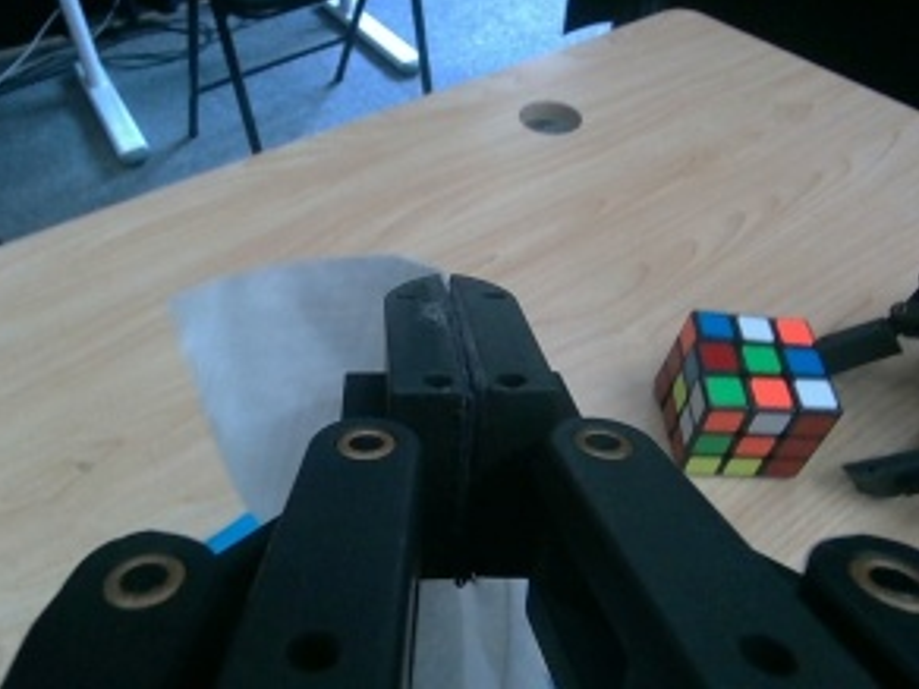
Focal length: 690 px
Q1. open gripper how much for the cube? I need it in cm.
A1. 8.1cm

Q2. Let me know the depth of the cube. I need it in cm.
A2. 29.6cm

